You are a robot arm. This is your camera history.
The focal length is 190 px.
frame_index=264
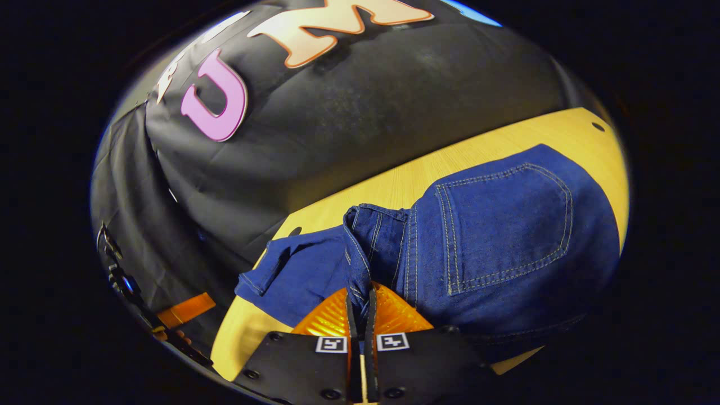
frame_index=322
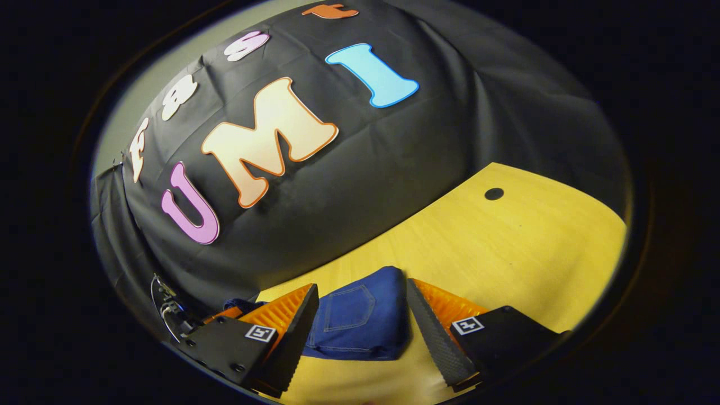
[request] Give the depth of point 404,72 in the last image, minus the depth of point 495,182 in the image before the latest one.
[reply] 9.8 in
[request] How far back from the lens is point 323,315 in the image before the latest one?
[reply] 3.4 in
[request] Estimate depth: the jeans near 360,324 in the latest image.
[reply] 11.5 in
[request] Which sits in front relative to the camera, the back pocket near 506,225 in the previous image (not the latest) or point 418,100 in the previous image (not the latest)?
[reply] The back pocket near 506,225 in the previous image (not the latest)
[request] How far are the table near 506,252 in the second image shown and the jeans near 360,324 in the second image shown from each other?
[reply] 13.4 in
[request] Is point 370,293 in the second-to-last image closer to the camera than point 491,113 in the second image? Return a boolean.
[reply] True
